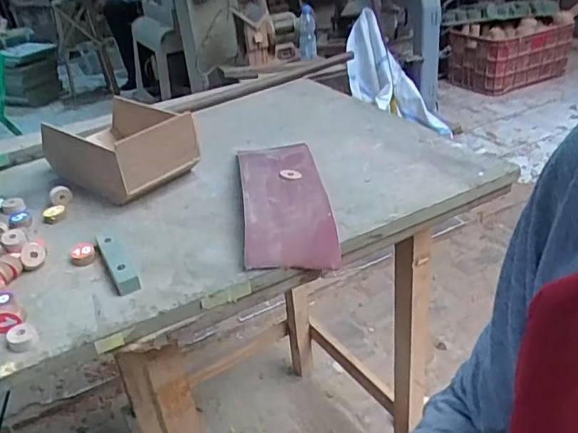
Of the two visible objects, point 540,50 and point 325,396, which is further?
point 540,50

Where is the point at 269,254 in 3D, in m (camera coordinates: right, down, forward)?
(-0.019, 0.038, 0.532)

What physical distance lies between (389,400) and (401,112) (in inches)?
49.42

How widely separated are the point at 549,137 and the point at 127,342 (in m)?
2.196

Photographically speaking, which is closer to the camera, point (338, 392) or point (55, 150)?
point (55, 150)

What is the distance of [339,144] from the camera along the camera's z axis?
2.514ft

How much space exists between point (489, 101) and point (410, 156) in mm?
2109

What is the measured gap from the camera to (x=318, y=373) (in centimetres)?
138.6

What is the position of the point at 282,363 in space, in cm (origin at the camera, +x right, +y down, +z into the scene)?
(-1.7, 39.4, 143.6)

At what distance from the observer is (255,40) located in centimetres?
182.6

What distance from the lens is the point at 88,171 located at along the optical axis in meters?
0.665

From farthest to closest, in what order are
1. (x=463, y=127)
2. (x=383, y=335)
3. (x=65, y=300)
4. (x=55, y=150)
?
(x=463, y=127) → (x=383, y=335) → (x=55, y=150) → (x=65, y=300)

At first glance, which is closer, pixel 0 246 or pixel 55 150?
pixel 0 246

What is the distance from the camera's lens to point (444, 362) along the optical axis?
55.22 inches

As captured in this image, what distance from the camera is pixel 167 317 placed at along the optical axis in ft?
1.629

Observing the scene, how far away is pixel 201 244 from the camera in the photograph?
58.6 centimetres

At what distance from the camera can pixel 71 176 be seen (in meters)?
0.710

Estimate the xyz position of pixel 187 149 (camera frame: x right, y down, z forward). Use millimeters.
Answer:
(-132, -87, 700)

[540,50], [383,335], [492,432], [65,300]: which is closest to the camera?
[492,432]

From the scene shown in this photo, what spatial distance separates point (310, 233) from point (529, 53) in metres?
2.464

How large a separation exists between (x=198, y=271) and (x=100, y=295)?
97 mm

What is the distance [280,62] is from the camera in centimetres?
198.0

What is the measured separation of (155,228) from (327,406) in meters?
0.867
